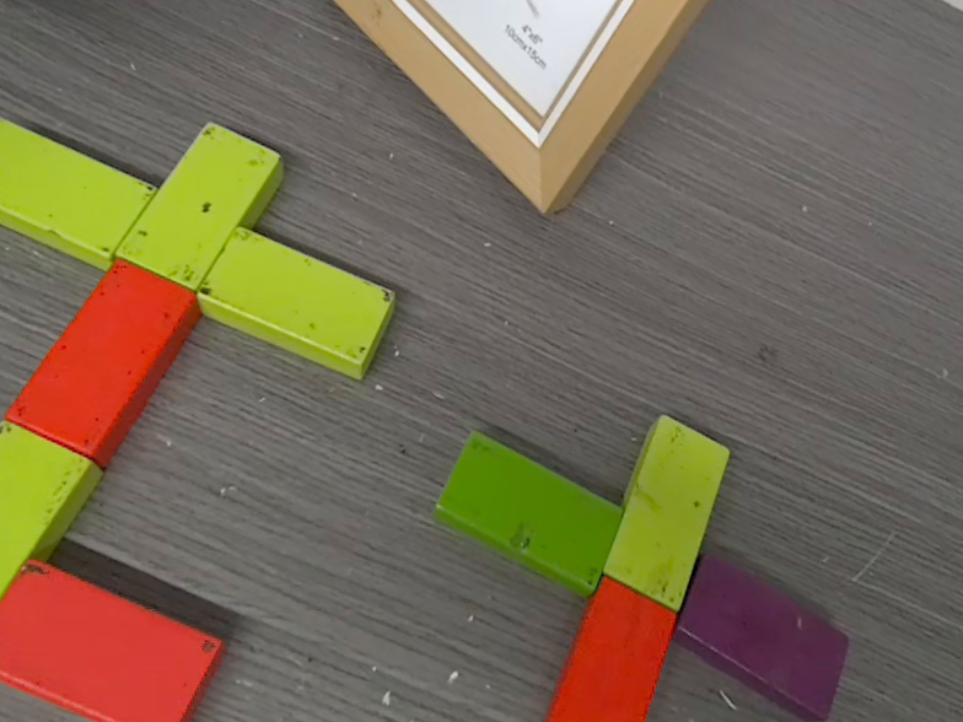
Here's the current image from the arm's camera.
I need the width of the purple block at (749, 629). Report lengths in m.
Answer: 0.031 m
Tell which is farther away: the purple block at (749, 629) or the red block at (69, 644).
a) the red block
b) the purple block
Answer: b
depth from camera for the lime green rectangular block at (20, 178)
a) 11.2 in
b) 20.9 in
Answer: a
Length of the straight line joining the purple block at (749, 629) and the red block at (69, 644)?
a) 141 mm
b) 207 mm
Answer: b
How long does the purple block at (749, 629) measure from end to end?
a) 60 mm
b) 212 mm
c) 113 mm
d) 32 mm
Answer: a
